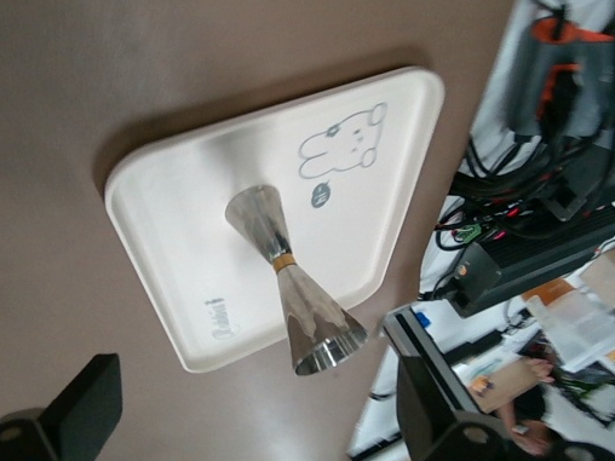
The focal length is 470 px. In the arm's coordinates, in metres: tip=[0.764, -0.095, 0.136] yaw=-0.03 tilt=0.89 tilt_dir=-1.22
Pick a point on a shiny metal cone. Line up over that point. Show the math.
Shiny metal cone: at (323, 333)
Going straight down, the gripper lands at: (152, 142)
Error right in the image: about 0.044 m
Error up in the image: about -0.062 m
Image right, in the arm's axes = (cos(yaw), sin(yaw)) = (cos(-0.03), sin(-0.03)) = (1.000, -0.030)
Image up, in the arm's axes = (-sin(yaw), cos(yaw)) = (0.030, 1.000)
Move = error right * image right + error up * image up = 0.044 * (1.000, -0.030) + (-0.062) * (0.030, 1.000) = (0.042, -0.063) m
Goal = tip + move = (0.764, -0.095) + (0.042, -0.063) = (0.806, -0.158) m
Distance to move = sqrt(0.042^2 + (-0.063)^2) = 0.076 m
Already lined up (within 0.02 m)? 0.076 >= 0.02, so no
